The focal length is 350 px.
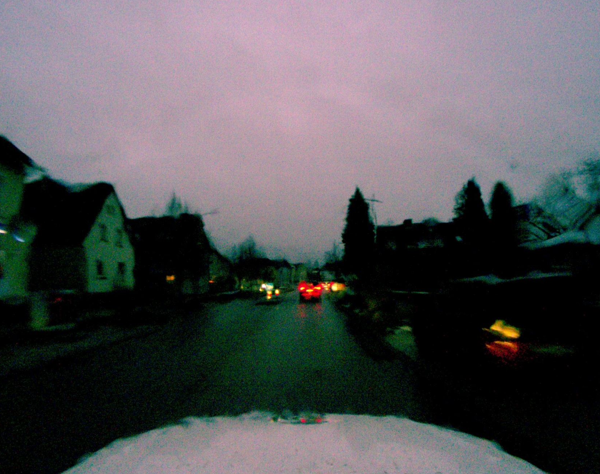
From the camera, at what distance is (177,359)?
7140mm

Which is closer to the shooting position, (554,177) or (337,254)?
(554,177)

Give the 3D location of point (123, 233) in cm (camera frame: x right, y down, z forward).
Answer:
(-1547, -27, 3069)

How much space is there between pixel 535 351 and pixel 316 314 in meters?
11.7

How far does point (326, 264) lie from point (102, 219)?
23.2 m

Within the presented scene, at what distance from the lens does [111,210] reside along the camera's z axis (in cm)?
2924

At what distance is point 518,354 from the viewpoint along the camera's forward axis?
4.32m

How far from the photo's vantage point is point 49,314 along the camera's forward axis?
1179cm

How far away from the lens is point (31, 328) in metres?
12.6

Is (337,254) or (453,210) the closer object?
(337,254)

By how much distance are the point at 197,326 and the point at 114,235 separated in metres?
20.4

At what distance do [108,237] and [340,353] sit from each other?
2664cm

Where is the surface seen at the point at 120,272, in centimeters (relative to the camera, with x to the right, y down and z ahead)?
(-1547, 306, 2983)

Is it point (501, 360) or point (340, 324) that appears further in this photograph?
point (340, 324)

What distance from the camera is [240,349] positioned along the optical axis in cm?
803

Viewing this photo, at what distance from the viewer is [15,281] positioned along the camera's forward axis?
18357 millimetres

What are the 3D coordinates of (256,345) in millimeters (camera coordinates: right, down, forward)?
(-1081, 2629, 8351)

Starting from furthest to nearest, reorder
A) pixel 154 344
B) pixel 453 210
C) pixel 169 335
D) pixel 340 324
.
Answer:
pixel 453 210 → pixel 340 324 → pixel 169 335 → pixel 154 344

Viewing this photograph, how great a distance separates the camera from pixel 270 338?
9.38m

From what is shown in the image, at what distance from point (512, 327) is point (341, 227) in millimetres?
35108

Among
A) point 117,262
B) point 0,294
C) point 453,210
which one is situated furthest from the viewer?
point 453,210

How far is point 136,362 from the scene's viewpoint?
281 inches

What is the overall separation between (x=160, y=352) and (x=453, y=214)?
50.0 m
